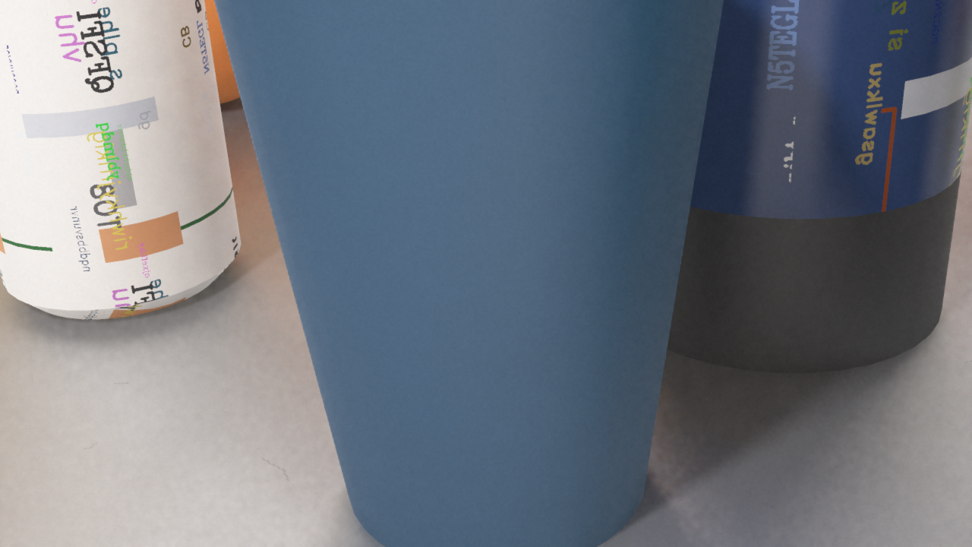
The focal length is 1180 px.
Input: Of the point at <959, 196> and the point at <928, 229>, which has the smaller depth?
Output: point at <928, 229>
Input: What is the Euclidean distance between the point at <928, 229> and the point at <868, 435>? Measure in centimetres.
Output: 5.3
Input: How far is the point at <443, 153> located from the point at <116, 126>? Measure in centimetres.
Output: 15.0
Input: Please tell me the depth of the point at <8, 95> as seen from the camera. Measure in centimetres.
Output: 28.9
